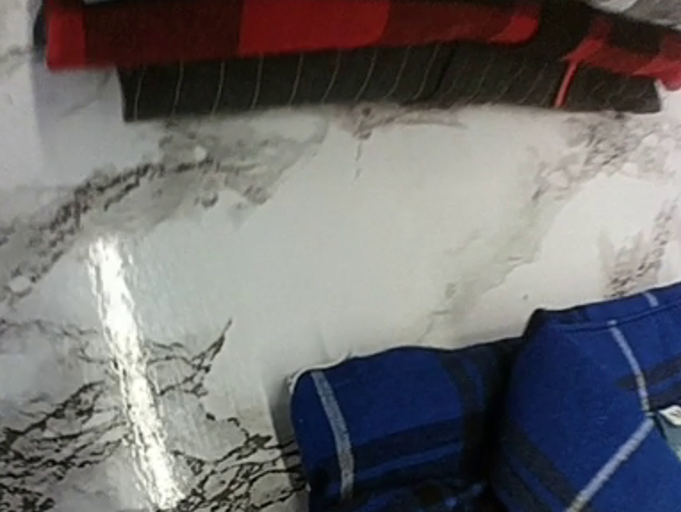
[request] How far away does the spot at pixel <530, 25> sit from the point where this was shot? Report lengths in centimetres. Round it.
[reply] 17 cm
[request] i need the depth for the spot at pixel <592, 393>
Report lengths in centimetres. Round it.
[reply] 15 cm
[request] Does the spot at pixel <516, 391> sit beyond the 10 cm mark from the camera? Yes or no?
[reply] Yes
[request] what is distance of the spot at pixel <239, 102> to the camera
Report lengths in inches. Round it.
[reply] 7 in
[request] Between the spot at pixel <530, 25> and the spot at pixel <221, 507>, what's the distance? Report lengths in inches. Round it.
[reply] 7 in
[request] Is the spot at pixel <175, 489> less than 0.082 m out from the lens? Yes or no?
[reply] No
